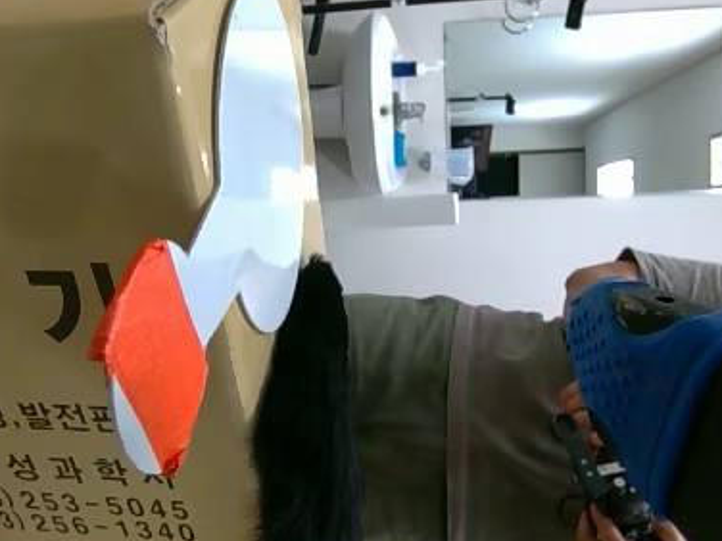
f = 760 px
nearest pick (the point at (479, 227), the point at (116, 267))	The point at (116, 267).
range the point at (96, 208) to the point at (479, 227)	240 centimetres.
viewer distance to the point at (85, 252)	12 centimetres.
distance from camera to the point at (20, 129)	11 centimetres.
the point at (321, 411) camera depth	16 centimetres.
